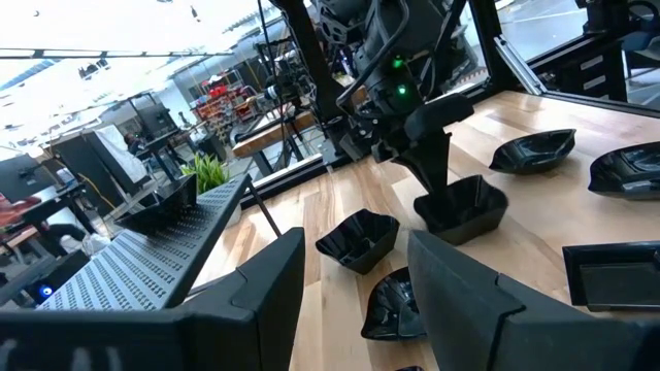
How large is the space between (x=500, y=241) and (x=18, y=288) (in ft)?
10.239

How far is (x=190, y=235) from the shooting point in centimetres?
37.4

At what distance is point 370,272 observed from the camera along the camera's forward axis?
37.5 centimetres

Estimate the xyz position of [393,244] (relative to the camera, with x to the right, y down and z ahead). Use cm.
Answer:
(7.1, 6.6, 39.1)

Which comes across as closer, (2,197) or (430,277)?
(430,277)

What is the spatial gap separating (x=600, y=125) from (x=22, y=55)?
5.120 m

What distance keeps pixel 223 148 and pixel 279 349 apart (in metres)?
3.737

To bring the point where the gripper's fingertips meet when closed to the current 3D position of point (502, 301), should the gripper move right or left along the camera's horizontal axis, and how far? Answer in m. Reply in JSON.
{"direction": "right", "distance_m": 0.022}

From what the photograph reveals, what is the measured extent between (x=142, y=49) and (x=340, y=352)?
478.9cm

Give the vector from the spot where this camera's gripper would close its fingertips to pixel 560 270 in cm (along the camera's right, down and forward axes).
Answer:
(17.7, 4.8, 16.1)

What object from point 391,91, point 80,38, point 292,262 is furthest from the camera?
point 80,38

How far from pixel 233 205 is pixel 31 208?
3454 millimetres

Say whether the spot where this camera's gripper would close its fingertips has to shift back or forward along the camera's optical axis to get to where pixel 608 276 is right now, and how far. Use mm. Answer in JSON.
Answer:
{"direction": "forward", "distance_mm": 136}

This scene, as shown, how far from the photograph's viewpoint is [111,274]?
1.197ft

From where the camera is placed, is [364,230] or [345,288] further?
[364,230]

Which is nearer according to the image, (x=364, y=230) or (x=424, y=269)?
(x=424, y=269)

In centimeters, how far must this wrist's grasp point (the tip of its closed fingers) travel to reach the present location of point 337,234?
32.8

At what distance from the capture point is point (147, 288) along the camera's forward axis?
294 mm

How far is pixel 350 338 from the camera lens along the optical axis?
30.6cm

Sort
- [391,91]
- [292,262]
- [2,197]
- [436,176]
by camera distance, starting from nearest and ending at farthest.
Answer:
[292,262], [391,91], [436,176], [2,197]

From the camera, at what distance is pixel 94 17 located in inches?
146.77

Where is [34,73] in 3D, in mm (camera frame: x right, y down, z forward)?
(-3306, -1274, 3667)

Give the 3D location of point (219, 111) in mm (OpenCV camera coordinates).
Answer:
(-1348, -912, 3963)

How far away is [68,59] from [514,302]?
16.581ft

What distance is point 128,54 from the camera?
399.6 cm

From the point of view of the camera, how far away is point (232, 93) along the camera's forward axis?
12.995 ft

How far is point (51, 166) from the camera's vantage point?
10.282 ft
